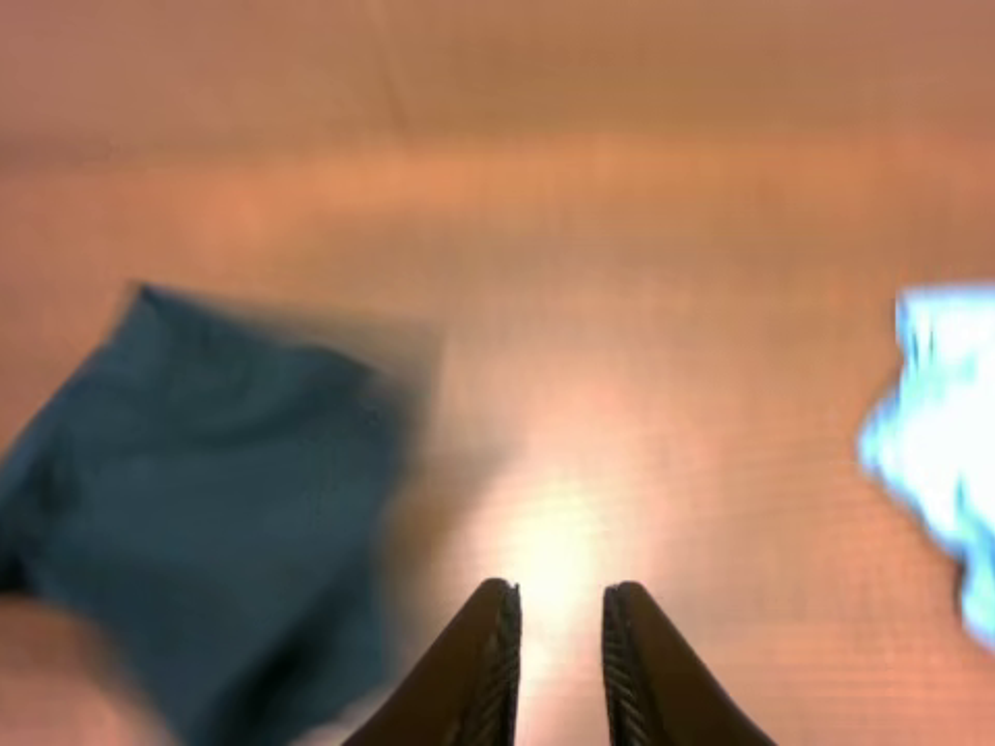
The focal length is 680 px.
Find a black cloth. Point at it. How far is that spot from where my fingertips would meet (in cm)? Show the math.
Where the fingertips would meet: pixel (556, 617), depth ≈ 9.5 cm
Black cloth: pixel (175, 508), depth ≈ 41.9 cm
Ahead = object depth − fingertip depth = 41.9 − 9.5 = 32.4 cm
Right of the fingertips ≈ -23.9 cm
Down from the fingertips ≈ 5.2 cm
Straight-line distance = √(ahead² + right² + down²) = √(32.4² + (-23.9)² + 5.2²) = 40.6 cm
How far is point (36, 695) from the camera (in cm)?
38.5
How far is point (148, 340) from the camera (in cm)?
45.7
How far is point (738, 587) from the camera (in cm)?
40.5
